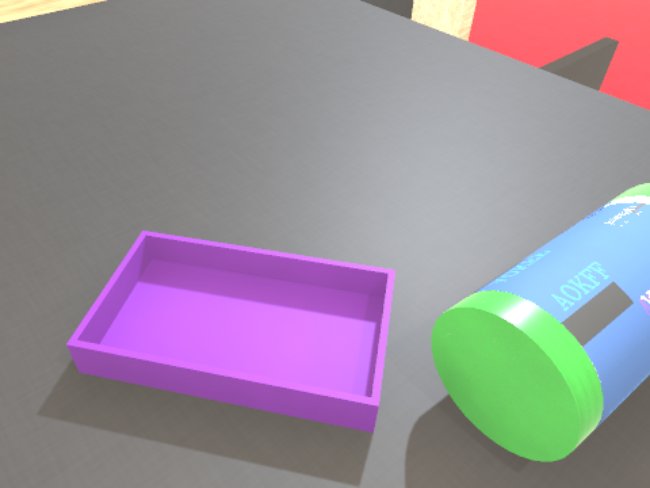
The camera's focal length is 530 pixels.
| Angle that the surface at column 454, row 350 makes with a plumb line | 0° |
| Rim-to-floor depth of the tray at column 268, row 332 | 0.7 in |
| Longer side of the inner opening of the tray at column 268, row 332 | 5.3 in |
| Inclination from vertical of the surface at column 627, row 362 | 34° |
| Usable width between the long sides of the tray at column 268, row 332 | 2.9 in |
